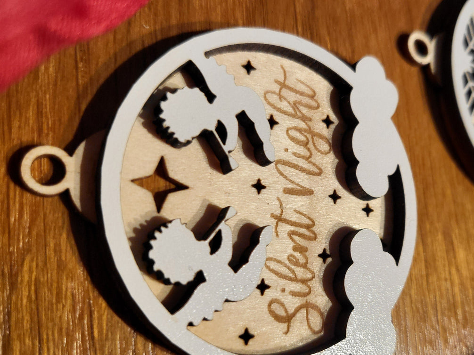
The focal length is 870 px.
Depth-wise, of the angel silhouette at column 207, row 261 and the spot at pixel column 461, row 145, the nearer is the angel silhouette at column 207, row 261.
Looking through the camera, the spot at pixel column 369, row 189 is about 0.25 meters away.
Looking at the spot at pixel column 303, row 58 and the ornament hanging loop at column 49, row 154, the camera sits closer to the ornament hanging loop at column 49, row 154.
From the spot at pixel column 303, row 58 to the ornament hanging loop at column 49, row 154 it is 0.08 meters.
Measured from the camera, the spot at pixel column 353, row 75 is 0.26 meters away.
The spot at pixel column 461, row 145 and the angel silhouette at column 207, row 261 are 0.11 meters apart.
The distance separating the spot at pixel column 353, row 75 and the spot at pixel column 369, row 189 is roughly 0.04 meters.
